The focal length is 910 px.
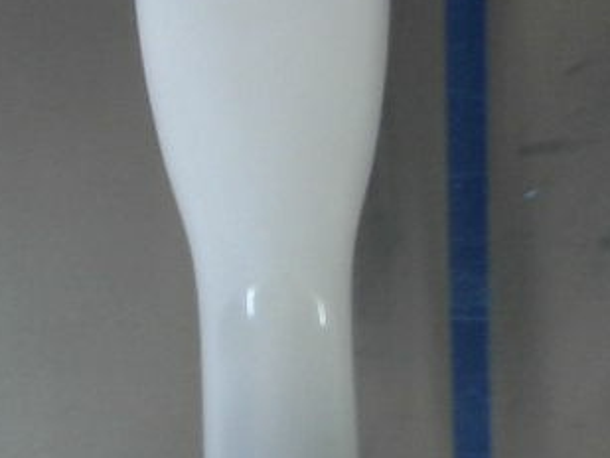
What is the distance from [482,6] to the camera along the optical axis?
22.9cm

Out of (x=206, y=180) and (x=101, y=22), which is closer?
(x=206, y=180)

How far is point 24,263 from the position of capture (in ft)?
0.748

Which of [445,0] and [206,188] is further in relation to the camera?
[445,0]

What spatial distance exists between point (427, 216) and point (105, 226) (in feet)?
0.269

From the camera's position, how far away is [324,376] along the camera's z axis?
0.138 m

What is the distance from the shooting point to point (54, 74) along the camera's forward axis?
22.2 centimetres

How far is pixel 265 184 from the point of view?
0.448 feet

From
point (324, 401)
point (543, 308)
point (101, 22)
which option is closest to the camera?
point (324, 401)

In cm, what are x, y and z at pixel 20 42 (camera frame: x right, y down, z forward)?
(-7.0, -4.6, 22.0)

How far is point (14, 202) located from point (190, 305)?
52mm

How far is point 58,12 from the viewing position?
0.219 m

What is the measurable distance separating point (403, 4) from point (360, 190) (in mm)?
96

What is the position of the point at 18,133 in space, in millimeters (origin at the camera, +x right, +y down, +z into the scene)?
(-71, -24, 223)

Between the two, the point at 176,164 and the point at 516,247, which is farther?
the point at 516,247

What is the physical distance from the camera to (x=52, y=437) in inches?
9.29

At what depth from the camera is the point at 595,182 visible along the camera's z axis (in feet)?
0.785

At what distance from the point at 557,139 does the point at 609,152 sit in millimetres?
14

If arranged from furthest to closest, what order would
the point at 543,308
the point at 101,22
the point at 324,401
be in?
the point at 543,308
the point at 101,22
the point at 324,401

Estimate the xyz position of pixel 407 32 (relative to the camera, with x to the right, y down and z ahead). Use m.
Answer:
(0.025, -0.048, 0.229)

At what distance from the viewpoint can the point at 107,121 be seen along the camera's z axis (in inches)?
8.84

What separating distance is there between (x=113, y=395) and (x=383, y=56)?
5.10 inches

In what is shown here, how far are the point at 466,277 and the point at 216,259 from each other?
0.379ft
